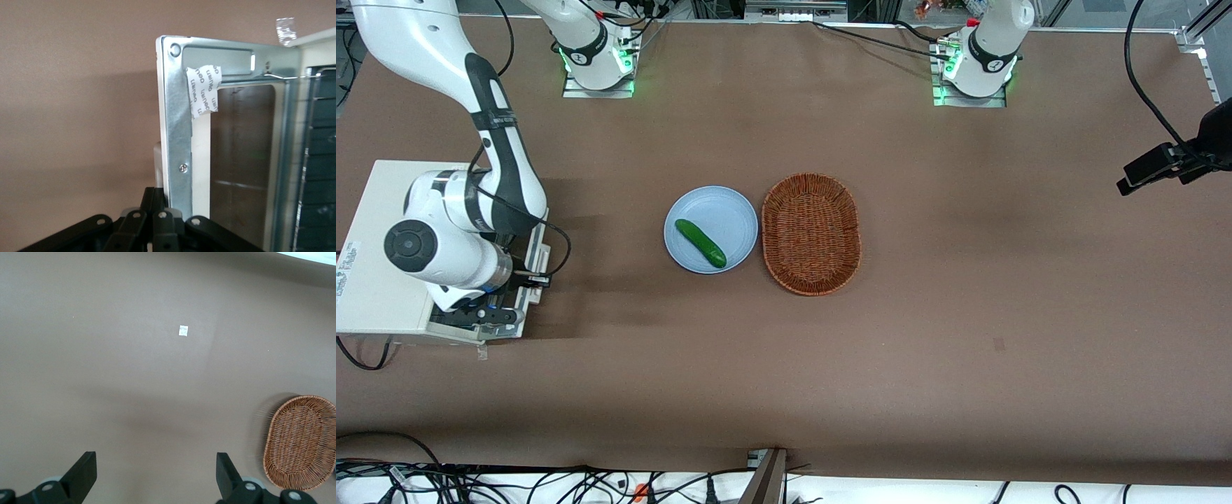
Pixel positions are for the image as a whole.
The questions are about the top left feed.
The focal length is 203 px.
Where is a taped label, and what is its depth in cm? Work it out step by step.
Pixel: (204, 90)
Endpoints: (203, 66), (209, 112)
Size in the image = sqrt((209 - 203)^2 + (112 - 66)^2) = 46 px
True size ≈ 3.0 cm
Depth = focal length * true size / size in the image = 203 * 3.0 / 46 = 13.2 cm
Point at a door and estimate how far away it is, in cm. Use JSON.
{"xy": [179, 131], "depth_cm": 13.0}
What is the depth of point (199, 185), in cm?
15.2
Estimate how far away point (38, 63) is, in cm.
22.1
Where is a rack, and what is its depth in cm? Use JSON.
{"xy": [320, 157], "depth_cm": 17.5}
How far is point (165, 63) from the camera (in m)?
0.120
